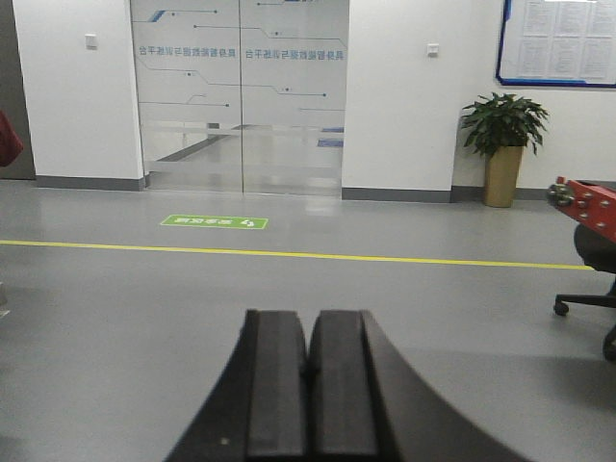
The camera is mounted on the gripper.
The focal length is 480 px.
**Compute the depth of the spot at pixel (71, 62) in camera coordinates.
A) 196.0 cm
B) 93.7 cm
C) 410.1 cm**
C)

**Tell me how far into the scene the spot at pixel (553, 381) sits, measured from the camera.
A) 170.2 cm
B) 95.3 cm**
A)

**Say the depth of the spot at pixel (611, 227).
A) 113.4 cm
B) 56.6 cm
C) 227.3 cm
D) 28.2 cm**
A)

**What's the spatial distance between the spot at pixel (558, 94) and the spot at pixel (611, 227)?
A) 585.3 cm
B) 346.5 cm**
B)

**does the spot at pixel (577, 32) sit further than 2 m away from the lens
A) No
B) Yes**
B)

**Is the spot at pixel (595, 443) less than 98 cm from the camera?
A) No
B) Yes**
A)

